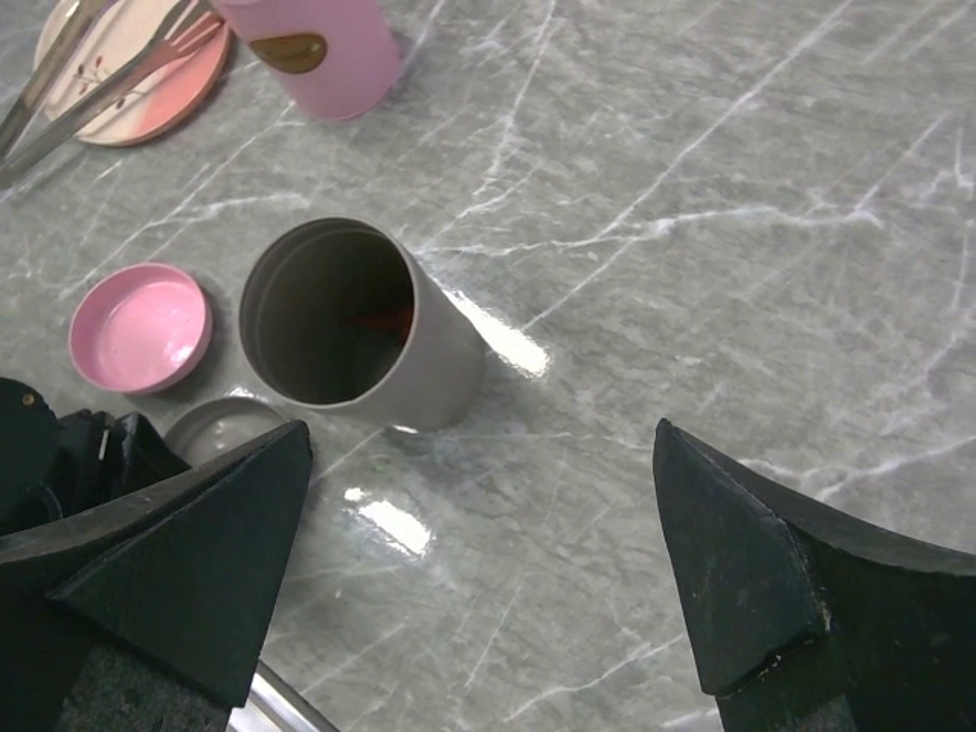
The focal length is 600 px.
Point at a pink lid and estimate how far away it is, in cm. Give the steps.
Pixel: (139, 325)
Edge pixels: (73, 364), (207, 297)
Span in the image = √((207 - 73)² + (364 - 297)²) = 150 px
True span ≈ 11.6 cm
Depth = focal length · true span / span in the image = 600 · 11.6 / 150 = 46.4 cm
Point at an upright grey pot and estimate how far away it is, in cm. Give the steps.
Pixel: (433, 374)
Edge pixels: (348, 416), (382, 231)
Span in the image = √((382 - 348)² + (416 - 231)²) = 188 px
True span ≈ 10.5 cm
Depth = focal length · true span / span in the image = 600 · 10.5 / 188 = 33.5 cm
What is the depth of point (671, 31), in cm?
47.6
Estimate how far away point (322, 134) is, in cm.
51.9
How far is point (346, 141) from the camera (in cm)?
51.3
